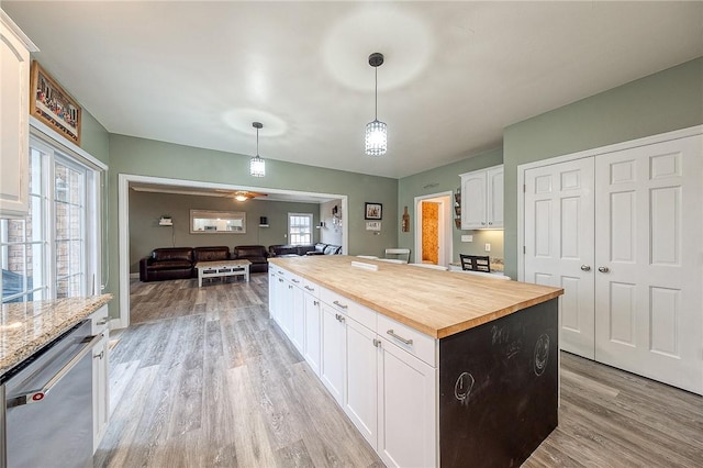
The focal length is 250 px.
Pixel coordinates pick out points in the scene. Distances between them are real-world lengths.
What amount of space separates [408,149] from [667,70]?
256 cm

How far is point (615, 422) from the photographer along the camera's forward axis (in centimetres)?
166

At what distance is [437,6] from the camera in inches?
57.2

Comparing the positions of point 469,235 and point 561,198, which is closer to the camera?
point 561,198

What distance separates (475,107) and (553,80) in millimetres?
643

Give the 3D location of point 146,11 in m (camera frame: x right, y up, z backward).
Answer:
(-1.21, 1.31, -1.50)

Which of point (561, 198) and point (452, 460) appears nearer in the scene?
point (452, 460)

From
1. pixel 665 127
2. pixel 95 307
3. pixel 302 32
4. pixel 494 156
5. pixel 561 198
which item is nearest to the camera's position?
pixel 95 307

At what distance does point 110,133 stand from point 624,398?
5.97 meters

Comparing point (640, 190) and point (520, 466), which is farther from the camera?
point (640, 190)

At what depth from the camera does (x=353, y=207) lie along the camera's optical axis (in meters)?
5.36

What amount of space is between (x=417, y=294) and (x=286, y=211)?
8473mm

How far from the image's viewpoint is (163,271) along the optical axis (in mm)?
6547

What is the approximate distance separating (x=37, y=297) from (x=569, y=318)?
4870 mm

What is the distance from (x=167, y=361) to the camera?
245cm

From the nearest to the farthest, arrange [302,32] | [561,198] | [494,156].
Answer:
1. [302,32]
2. [561,198]
3. [494,156]

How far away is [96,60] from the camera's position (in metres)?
1.94

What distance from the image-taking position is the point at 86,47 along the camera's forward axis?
179 cm

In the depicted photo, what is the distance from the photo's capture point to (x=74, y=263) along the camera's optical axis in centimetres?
274

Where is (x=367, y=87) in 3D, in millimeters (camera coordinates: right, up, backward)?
(142, 1309, -2266)

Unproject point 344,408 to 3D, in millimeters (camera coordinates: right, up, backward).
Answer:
(-47, -1148, -1673)

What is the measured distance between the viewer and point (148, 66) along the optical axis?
199 cm

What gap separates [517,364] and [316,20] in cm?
226
